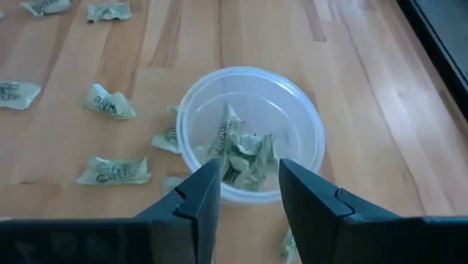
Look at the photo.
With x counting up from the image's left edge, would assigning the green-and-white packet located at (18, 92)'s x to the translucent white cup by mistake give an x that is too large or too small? too small
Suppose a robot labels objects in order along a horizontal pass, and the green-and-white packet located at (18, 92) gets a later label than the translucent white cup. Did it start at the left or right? right
